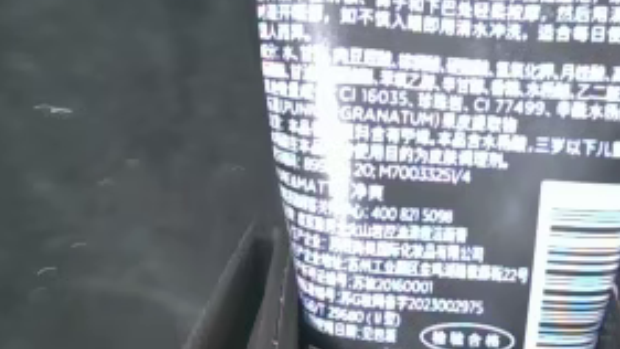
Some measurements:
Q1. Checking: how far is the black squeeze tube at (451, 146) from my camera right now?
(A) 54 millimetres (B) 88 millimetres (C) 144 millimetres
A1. (B) 88 millimetres

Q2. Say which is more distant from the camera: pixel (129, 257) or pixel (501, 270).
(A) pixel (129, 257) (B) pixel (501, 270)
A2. (A) pixel (129, 257)

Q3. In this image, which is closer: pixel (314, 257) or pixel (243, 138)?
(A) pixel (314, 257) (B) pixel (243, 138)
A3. (A) pixel (314, 257)

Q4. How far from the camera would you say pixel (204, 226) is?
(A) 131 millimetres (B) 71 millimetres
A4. (A) 131 millimetres

